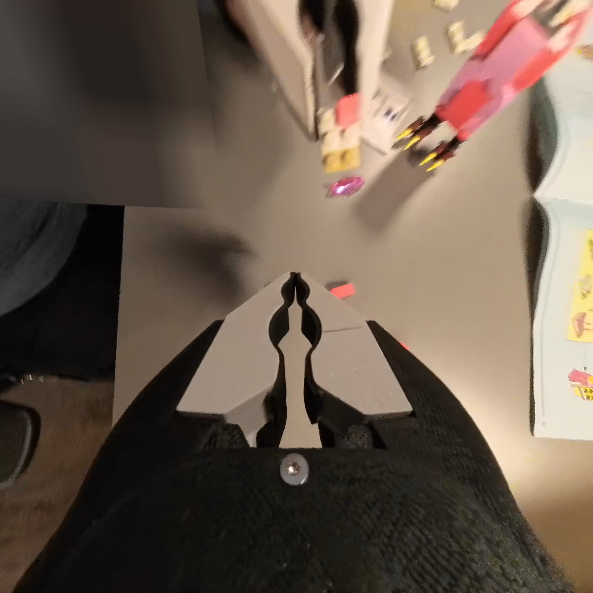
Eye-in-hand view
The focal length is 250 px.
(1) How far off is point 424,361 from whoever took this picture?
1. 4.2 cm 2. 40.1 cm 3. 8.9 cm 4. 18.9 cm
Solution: 4
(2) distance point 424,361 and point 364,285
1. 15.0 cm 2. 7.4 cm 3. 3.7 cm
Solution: 2
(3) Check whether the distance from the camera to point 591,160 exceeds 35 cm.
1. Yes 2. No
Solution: 2
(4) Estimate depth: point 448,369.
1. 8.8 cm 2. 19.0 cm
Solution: 2
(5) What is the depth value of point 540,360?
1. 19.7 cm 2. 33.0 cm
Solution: 1
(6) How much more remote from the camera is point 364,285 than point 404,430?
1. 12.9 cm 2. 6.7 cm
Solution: 1
